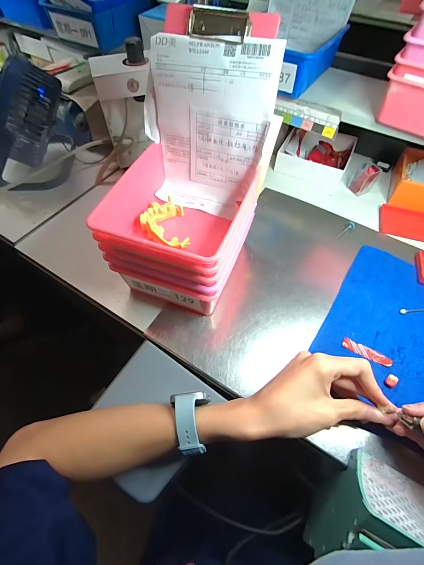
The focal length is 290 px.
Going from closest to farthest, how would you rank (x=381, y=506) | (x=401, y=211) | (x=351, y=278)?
(x=381, y=506), (x=351, y=278), (x=401, y=211)

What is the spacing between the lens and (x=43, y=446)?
285mm

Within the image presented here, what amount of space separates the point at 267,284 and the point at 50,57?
87.4cm

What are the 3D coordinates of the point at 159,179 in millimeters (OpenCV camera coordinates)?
(-78, -153, 423)

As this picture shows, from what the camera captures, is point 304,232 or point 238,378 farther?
point 304,232

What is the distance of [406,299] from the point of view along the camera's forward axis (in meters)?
0.416

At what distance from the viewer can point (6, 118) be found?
1.502ft

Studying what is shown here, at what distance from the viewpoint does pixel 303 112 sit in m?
0.492

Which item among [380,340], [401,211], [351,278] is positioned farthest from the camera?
[401,211]

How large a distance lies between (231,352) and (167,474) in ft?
0.526

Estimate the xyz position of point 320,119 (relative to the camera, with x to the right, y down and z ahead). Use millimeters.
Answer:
(184, -278, 486)

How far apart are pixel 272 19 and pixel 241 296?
315 mm

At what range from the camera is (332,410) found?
28.3 cm

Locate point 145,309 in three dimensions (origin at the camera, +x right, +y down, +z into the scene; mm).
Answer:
(-96, 40, 414)

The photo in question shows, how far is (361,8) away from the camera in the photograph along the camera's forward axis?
4.541 feet

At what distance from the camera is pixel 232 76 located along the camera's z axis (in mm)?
312

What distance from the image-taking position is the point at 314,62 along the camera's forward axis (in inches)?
17.00

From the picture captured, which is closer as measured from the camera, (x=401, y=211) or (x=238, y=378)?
(x=238, y=378)

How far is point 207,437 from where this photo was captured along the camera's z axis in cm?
28.2

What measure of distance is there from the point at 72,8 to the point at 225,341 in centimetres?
69.5

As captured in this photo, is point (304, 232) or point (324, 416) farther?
point (304, 232)

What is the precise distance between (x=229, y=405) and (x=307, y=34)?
0.655 m

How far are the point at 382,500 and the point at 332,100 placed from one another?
1.886 feet
